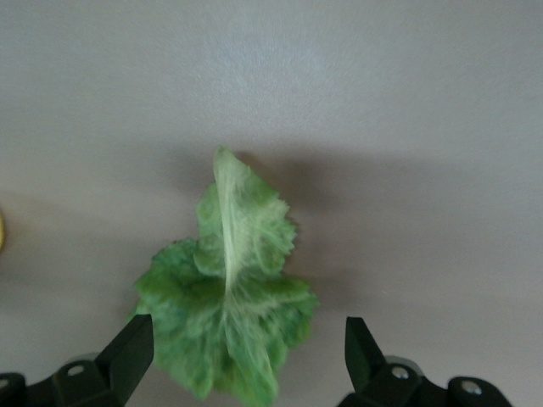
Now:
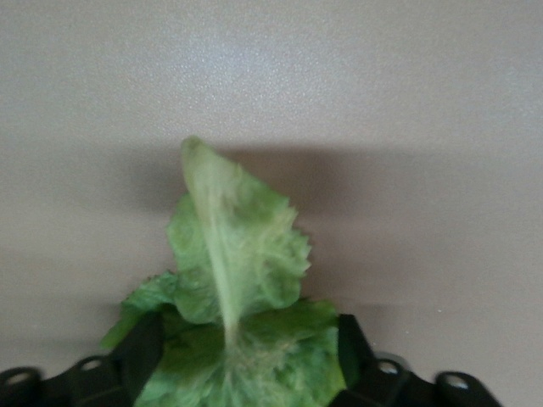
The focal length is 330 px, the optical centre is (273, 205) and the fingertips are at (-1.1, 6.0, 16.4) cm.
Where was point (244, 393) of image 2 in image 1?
[235, 329]
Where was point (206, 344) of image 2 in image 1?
[211, 293]
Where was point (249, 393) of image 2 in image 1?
[238, 329]
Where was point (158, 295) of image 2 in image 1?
[180, 254]
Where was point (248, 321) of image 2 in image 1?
[243, 278]
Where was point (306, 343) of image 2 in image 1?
[285, 304]
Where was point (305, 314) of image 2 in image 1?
[287, 285]
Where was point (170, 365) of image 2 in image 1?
[183, 305]
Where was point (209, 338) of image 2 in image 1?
[214, 289]
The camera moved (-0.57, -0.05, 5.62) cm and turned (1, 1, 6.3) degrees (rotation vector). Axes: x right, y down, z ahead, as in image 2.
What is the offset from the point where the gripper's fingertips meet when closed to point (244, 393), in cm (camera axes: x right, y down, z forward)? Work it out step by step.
Same point in image 1: (235, 329)
Lens distortion: small
Without the rotation = (235, 329) rotated by (-1, -1, -6.3) degrees = (243, 340)
Parallax in y = 340 − 393 = -53 px
Pixels from centre = 340 − 205 = 135 px
Depth = (focal length × move down − pixels from centre × move ahead) ÷ parallax = (330 × (-0.05) − 135 × 5.62) ÷ (-53) = (-16.5 − 758.7) ÷ (-53) = -775.2 ÷ (-53) = 14.6 cm
Right of the camera = (x − centre x) × depth ÷ focal length = (244 − 273) × 14.6 ÷ 330 = -1.3 cm
Down from the camera = (y − centre y) × depth ÷ focal length = (393 − 205) × 14.6 ÷ 330 = 8.3 cm
From the fingertips = (right, down, depth) − fingertips = (-1.3, 8.3, 14.6) − (-1.1, 6.0, 16.4) = (-0.2, 2.3, -1.8) cm
Between the fingers? no
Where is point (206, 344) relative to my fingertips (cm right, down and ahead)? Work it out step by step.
Same point in image 1: (211, 293)
Lens distortion: small
Without the rotation = (211, 293) rotated by (-1, -1, -6.3) degrees = (215, 306)
Parallax in y = 306 − 344 = -38 px
Pixels from centre = 306 − 205 = 101 px
Depth = (focal length × move down − pixels from centre × move ahead) ÷ parallax = (330 × (-0.05) − 101 × 5.62) ÷ (-38) = (-16.5 − 567.62) ÷ (-38) = -584.12 ÷ (-38) = 15.4 cm
Right of the camera = (x − centre x) × depth ÷ focal length = (206 − 273) × 15.4 ÷ 330 = -3.1 cm
Down from the camera = (y − centre y) × depth ÷ focal length = (344 − 205) × 15.4 ÷ 330 = 6.5 cm
From the fingertips = (right, down, depth) − fingertips = (-3.1, 6.5, 15.4) − (-1.1, 6.0, 16.4) = (-2.0, 0.5, -1.0) cm
Between the fingers? maybe
